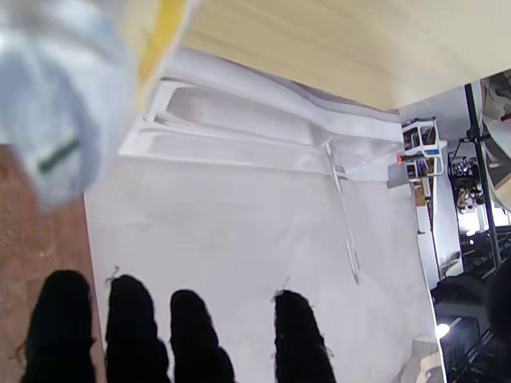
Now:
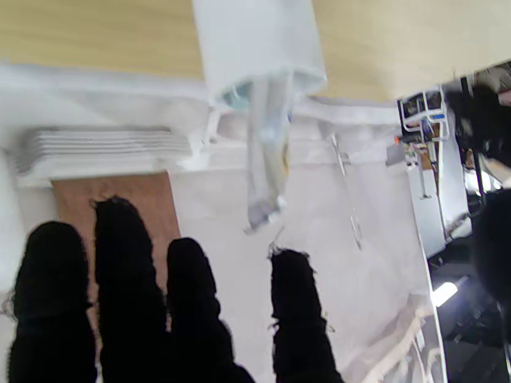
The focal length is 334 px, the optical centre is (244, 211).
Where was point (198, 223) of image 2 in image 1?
[130, 231]
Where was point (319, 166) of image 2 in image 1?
[309, 175]
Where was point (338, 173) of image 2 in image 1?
[332, 187]
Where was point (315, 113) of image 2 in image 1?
[306, 113]
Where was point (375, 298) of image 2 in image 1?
[373, 347]
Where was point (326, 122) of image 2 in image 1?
[320, 127]
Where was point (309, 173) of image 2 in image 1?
[296, 182]
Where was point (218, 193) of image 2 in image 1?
[167, 194]
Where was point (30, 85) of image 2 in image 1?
out of view
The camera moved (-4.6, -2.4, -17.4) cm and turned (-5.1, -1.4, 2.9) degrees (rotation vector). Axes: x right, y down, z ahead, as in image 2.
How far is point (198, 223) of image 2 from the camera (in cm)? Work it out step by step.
Same point in image 1: (130, 231)
Lens distortion: small
Without the rotation = (130, 231) rotated by (5.1, 1.4, -2.9) degrees = (140, 207)
Disparity in x = 140 - 198 = -58 px
Pixels from centre = 140 - 244 = -104 px
Depth = (focal length * move right - pixels from centre * move ahead) / disparity = (334 * (-4.6) - (-104) * (-17.4)) / (-58) = (-1536.4 - 1809.6) / (-58) = -3346 / (-58) = 57.7 cm
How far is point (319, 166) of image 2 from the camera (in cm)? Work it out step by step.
Same point in image 1: (309, 175)
Lens distortion: small
Without the rotation = (309, 175) rotated by (5.1, 1.4, -2.9) degrees = (316, 141)
Disparity in y = 141 - 166 = -25 px
Pixels from centre = 141 - 211 = -70 px
Depth = (focal length * move down - pixels from centre * move ahead) / disparity = (334 * (-2.4) - (-70) * (-17.4)) / (-25) = (-801.6 - 1218) / (-25) = -2019.6 / (-25) = 80.8 cm
